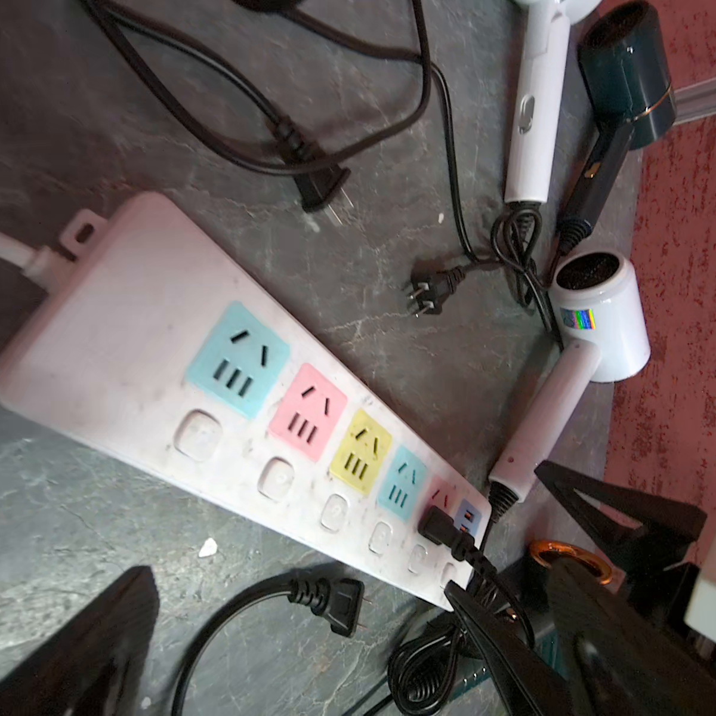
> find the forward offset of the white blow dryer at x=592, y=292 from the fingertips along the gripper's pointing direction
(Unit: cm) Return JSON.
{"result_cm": 28.5}
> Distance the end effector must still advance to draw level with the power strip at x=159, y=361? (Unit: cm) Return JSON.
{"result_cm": 6.3}
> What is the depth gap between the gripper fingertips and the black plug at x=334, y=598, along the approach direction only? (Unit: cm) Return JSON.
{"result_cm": 8.4}
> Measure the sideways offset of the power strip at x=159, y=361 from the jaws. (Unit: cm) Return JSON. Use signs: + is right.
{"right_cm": -6.8}
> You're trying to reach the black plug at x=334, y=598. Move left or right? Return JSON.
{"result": "left"}
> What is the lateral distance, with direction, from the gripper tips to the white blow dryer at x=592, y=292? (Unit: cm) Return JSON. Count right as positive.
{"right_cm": 21.7}
